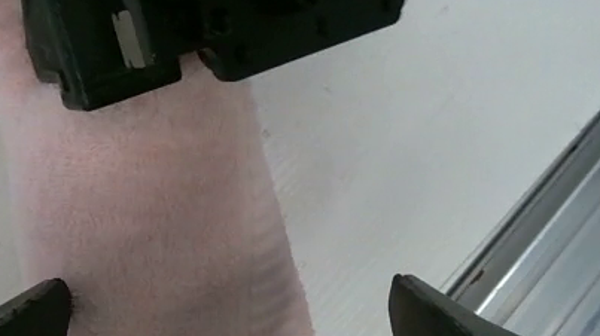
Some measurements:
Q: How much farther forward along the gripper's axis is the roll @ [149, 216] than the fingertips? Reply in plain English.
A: Roughly 1.9 cm.
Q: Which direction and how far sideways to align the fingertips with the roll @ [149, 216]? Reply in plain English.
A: Maybe 2.2 cm left.
